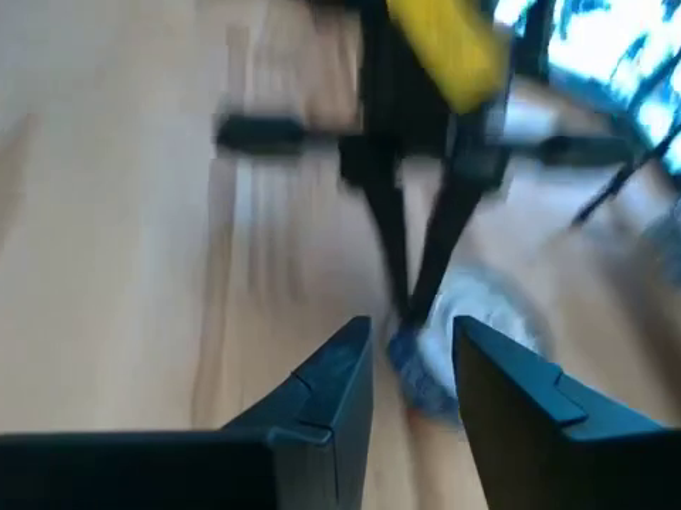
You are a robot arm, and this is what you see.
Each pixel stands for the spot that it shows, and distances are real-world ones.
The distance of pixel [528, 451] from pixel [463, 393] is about 29 mm.
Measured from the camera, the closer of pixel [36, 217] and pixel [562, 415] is pixel [562, 415].
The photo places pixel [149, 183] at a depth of 247 mm.
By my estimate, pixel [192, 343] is 206 mm from the camera.
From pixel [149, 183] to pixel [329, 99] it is 162 mm.
